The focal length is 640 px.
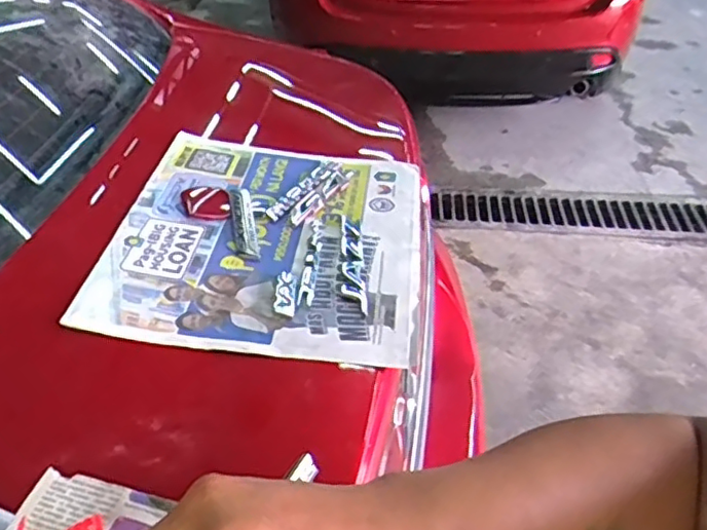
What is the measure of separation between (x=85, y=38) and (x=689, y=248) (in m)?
2.20

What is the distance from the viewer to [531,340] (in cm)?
205.5

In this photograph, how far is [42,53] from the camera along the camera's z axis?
0.81 m

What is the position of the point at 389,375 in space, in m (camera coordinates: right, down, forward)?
(0.028, 0.086, 0.498)

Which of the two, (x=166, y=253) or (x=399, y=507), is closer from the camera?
(x=399, y=507)

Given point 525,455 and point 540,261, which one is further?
point 540,261

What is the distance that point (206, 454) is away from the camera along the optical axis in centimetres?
43.5

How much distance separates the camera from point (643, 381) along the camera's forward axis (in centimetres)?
194.0

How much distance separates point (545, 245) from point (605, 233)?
0.24 m

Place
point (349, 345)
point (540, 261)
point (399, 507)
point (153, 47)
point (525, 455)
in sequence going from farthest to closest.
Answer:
point (540, 261) → point (153, 47) → point (349, 345) → point (525, 455) → point (399, 507)

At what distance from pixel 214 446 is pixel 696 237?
2390 mm

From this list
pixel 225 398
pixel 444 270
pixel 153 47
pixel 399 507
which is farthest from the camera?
pixel 444 270

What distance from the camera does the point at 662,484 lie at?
327mm

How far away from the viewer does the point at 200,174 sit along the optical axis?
0.71m

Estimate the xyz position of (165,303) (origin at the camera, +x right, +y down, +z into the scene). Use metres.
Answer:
(-0.158, 0.032, 0.539)

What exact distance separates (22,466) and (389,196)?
429 millimetres

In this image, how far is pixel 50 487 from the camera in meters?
0.40

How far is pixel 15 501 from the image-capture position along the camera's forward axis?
0.40m

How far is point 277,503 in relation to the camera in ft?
0.69

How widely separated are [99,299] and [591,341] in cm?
181.0

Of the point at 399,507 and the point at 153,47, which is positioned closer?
the point at 399,507

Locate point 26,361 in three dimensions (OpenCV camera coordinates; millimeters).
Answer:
(-242, 71, 475)

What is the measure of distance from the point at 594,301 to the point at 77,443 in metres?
2.02
